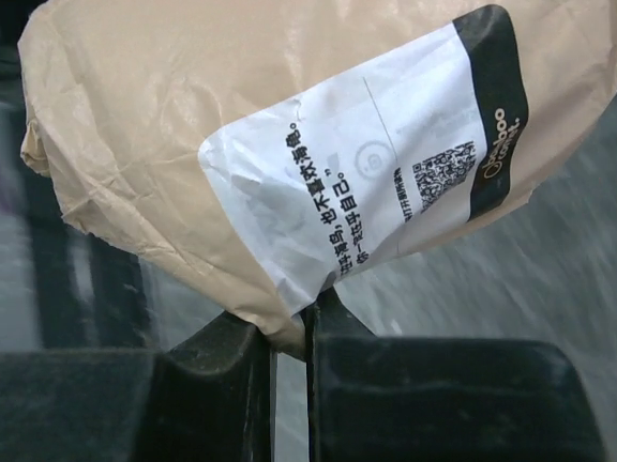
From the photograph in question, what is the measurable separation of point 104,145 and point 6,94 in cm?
47.5

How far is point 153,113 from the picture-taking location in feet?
0.267

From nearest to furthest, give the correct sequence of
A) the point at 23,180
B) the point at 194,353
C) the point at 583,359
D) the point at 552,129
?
the point at 194,353
the point at 552,129
the point at 583,359
the point at 23,180

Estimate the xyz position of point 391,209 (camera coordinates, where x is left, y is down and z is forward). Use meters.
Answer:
(-0.018, -0.005, 0.092)

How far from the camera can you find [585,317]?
0.403 metres

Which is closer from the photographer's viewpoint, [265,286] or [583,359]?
[265,286]

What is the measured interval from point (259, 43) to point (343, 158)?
0.095 feet

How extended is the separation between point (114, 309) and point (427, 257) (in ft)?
1.024

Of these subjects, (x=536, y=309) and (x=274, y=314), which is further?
(x=536, y=309)

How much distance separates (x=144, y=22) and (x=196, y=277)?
55mm

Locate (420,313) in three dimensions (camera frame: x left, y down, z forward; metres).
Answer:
(-0.109, 0.081, 0.408)

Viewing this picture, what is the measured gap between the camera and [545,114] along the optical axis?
0.097m

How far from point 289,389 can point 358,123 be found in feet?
1.192

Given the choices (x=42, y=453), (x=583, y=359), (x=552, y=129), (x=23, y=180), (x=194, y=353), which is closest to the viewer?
(x=42, y=453)

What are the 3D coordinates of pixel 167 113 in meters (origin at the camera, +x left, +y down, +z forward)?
(0.027, -0.023, 0.081)

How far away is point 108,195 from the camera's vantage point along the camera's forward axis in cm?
8.3

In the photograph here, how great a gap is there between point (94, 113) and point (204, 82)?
2.4 cm

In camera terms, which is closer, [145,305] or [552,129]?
[552,129]

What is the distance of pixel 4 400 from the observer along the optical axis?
32 millimetres

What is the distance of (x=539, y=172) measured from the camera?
0.108 m

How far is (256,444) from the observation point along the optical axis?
0.086 metres

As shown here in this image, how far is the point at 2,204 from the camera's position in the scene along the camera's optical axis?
16.95 inches

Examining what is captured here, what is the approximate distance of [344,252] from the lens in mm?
92
